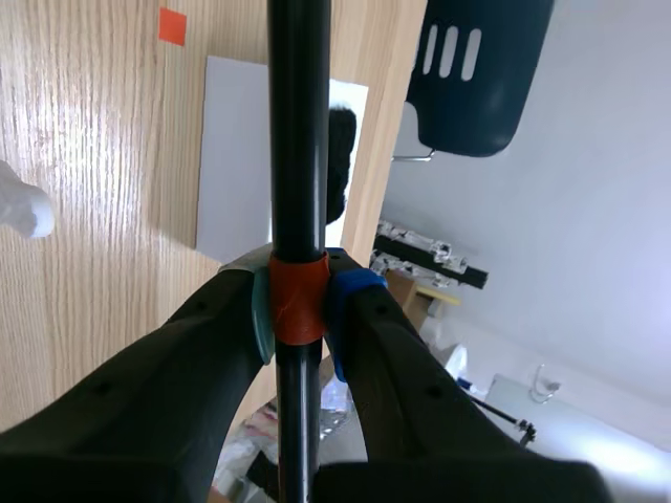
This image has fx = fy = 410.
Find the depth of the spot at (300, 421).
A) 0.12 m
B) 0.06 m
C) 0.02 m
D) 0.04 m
A
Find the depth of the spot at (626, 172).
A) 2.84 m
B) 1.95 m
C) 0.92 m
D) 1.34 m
D
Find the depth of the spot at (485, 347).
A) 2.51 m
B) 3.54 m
A
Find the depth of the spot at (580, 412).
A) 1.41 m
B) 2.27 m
B
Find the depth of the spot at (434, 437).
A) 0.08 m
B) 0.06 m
B
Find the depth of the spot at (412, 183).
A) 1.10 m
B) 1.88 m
B
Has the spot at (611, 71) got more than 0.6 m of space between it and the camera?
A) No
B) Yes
B
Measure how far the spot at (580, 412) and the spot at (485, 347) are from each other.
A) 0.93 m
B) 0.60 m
B
